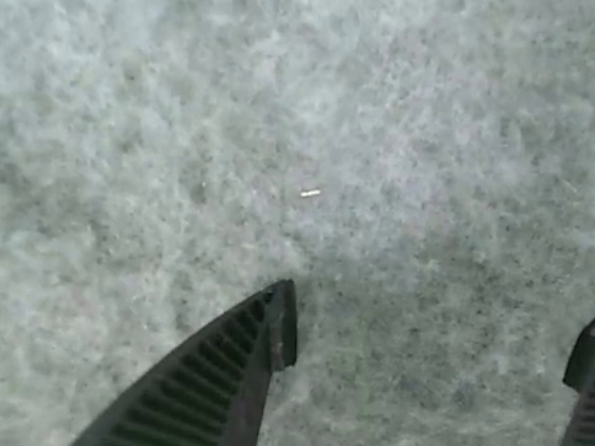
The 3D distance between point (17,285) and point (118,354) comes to 2.5 cm.
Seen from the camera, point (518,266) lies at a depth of 12.9 cm.
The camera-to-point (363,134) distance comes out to 12.3 cm.
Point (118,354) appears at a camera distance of 12.2 cm.
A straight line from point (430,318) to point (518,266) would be 2.5 cm long.
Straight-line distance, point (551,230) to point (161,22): 10.0 cm.
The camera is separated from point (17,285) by 11.9 cm.
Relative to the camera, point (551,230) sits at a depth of 12.9 cm.
